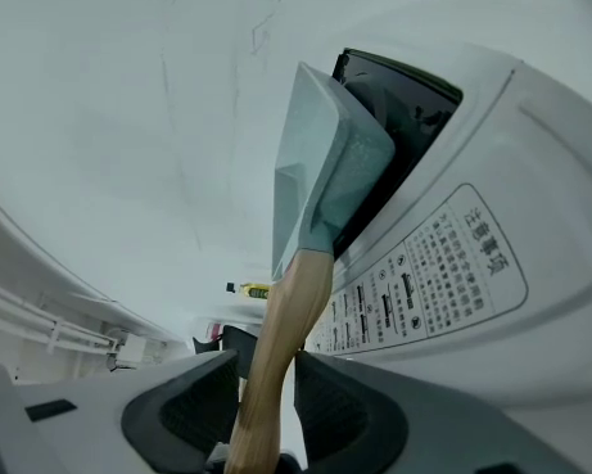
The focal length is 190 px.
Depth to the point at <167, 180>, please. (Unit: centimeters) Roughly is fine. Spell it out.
Thirty-six centimetres.
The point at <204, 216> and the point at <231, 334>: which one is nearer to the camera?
The point at <204, 216>.
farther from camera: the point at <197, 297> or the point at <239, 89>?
The point at <197, 297>.
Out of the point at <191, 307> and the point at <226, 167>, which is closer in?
The point at <226, 167>.
